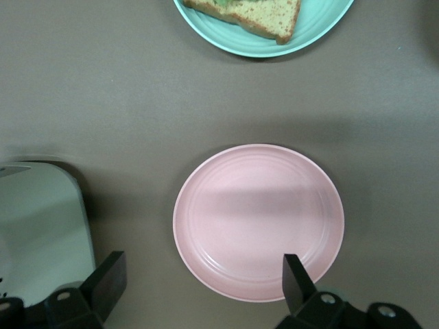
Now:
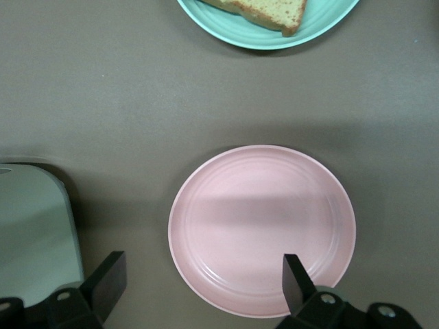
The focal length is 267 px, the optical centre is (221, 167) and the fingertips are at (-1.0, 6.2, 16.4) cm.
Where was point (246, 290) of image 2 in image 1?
[244, 277]
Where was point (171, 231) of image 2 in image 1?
[175, 223]
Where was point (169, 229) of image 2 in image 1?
[173, 221]
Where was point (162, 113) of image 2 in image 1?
[167, 114]
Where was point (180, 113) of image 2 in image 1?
[183, 114]
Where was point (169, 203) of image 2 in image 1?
[174, 198]
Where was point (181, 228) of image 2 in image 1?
[184, 220]
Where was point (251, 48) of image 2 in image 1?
[247, 56]
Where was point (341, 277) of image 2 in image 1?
[331, 265]
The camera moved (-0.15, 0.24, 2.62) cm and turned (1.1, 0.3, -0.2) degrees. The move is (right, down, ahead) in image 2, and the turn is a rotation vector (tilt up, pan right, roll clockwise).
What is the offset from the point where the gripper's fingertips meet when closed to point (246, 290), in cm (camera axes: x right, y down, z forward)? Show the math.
In image 1: (244, 277)
Lens distortion: small
Corrected for the turn = (244, 277) rotated by (-1.1, -0.3, 0.2) degrees = (242, 283)
Disparity in y = 283 − 290 = -7 px, too small to triangulate
Estimated depth ≈ 31.4 cm
Right of the camera = (x − centre x) × depth ÷ focal length = (246 − 221) × 31.4 ÷ 267 = 2.9 cm
Down from the camera = (y − centre y) × depth ÷ focal length = (290 − 167) × 31.4 ÷ 267 = 14.5 cm
From the fingertips = (right, down, depth) − fingertips = (2.9, 14.5, 31.4) − (-1.0, 6.2, 16.4) = (3.9, 8.3, 15.0) cm
Between the fingers? no
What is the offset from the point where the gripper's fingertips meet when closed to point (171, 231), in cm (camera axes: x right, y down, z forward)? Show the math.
In image 1: (175, 223)
Lens distortion: small
Corrected for the turn = (175, 223) rotated by (-1.1, -0.3, 0.2) degrees = (173, 228)
Disparity in y = 228 − 231 = -3 px, too small to triangulate
Estimated depth ≈ 29.0 cm
Right of the camera = (x − centre x) × depth ÷ focal length = (171 − 221) × 29.0 ÷ 267 = -5.4 cm
Down from the camera = (y − centre y) × depth ÷ focal length = (231 − 167) × 29.0 ÷ 267 = 7.0 cm
From the fingertips = (right, down, depth) − fingertips = (-5.4, 7.0, 29.0) − (-1.0, 6.2, 16.4) = (-4.4, 0.8, 12.6) cm
Between the fingers? no
